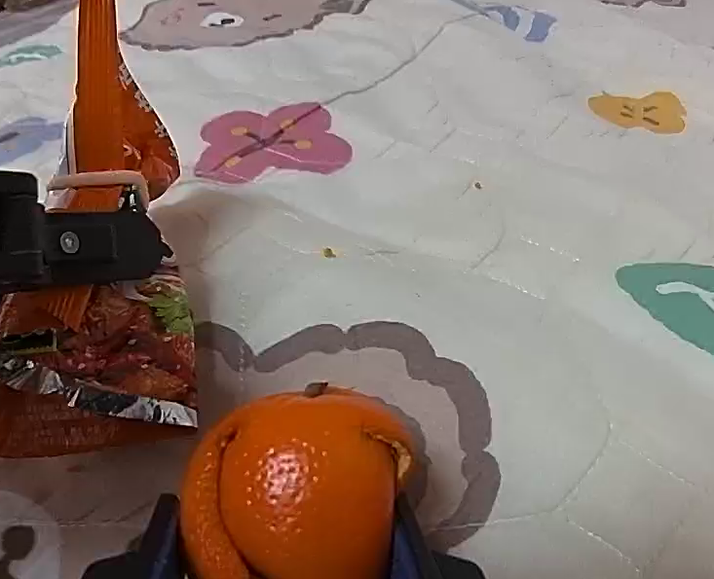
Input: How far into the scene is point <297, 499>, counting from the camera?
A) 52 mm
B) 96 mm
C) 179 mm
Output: B
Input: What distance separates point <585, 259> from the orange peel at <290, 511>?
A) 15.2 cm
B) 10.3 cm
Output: A
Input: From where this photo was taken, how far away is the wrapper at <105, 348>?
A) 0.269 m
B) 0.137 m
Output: B
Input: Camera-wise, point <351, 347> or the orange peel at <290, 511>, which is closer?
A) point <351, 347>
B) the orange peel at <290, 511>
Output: B
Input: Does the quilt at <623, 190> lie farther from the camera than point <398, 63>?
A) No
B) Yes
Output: A
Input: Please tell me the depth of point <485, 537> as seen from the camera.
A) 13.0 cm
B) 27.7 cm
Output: A
